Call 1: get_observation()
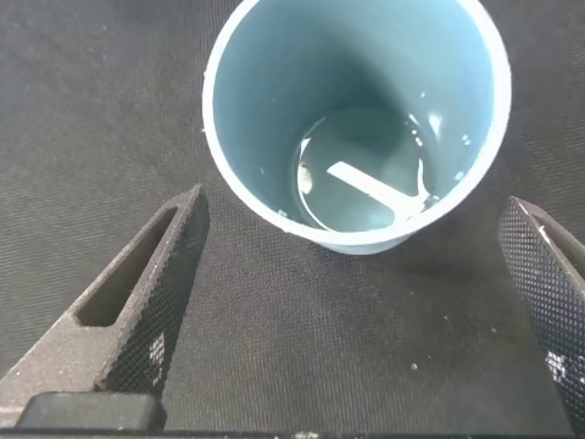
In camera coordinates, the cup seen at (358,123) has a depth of 0.177 metres.
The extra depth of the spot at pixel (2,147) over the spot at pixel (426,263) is 0.050 metres.
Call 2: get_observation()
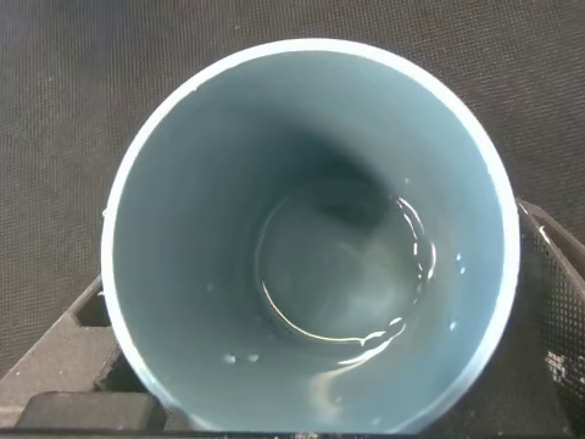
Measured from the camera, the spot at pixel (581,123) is 0.158 metres away.
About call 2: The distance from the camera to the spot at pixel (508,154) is 0.161 metres.
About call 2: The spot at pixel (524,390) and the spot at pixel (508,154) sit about 0.097 metres from each other.
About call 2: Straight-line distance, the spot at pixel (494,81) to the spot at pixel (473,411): 0.139 metres.
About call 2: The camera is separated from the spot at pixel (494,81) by 0.167 metres.
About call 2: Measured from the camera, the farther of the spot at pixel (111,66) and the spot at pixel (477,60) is the spot at pixel (111,66).
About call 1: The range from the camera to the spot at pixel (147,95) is 0.219 metres.
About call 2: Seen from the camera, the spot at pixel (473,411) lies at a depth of 0.150 metres.
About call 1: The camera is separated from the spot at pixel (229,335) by 0.194 metres.
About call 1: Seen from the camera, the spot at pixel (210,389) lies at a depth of 0.192 metres.
